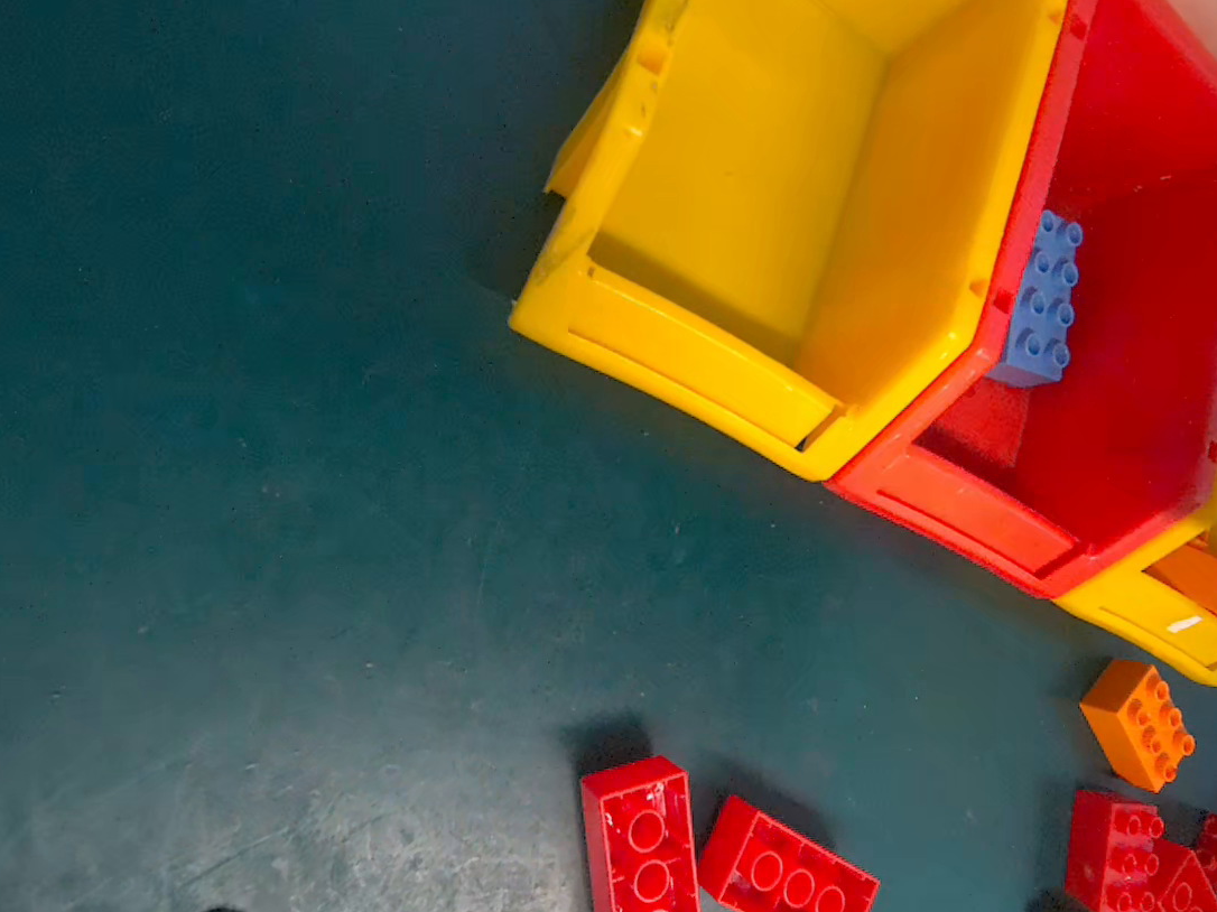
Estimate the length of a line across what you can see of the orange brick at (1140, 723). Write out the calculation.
True span ~ 3.7 cm
Endpoints: (1100, 744), (1175, 706)
Apparent span = sqrt((1175 - 1100)**2 + (744 - 706)**2) = 84 px
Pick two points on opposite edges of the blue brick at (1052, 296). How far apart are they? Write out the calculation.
True span ~ 6.8 cm
Endpoints: (1021, 387), (1078, 223)
Apparent span = sqrt((1078 - 1021)**2 + (387 - 223)**2) = 174 px
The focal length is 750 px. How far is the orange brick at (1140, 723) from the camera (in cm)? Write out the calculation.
Distance from the camera = focal length * true span / apparent span = 750 * 3.7 / 84 = 33.0 cm
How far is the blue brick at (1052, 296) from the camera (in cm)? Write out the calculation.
Distance from the camera = focal length * true span / apparent span = 750 * 6.8 / 174 = 29.3 cm
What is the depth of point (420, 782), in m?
0.240
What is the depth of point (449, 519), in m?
0.242
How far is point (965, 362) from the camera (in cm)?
22.6
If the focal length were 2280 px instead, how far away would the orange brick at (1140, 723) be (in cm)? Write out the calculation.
Distance from the camera = focal length * true span / apparent span = 2280 * 3.7 / 84 = 100.4 cm
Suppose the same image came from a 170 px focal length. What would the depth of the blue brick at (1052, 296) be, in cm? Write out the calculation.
Distance from the camera = focal length * true span / apparent span = 170 * 6.8 / 174 = 6.6 cm
